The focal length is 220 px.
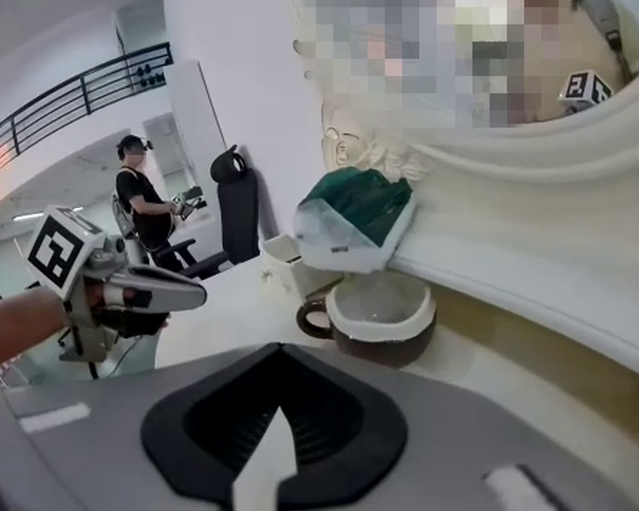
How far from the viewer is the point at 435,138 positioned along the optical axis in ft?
0.68

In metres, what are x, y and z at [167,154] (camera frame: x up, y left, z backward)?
(1.487, 2.201, -2.485)

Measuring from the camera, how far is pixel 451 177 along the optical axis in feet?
0.75

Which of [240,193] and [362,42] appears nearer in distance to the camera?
[362,42]

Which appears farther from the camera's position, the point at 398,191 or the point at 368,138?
the point at 368,138

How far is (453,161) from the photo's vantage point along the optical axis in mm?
206

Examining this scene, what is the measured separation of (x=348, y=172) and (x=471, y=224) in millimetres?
151

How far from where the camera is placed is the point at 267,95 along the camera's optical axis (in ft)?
1.67

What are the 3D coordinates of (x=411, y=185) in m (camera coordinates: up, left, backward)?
(0.091, -0.125, -0.277)

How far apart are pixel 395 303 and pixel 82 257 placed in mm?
313

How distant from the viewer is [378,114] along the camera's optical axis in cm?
24.9

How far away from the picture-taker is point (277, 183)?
745mm

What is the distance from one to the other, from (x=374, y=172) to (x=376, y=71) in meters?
0.14

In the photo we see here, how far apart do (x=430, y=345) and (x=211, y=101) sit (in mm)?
1588

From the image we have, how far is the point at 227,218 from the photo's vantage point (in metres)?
1.11

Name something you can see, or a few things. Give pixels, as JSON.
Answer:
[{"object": "railed balcony", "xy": [50, 118]}]

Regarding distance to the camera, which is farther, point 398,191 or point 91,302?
point 398,191

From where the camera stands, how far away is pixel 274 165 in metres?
0.70
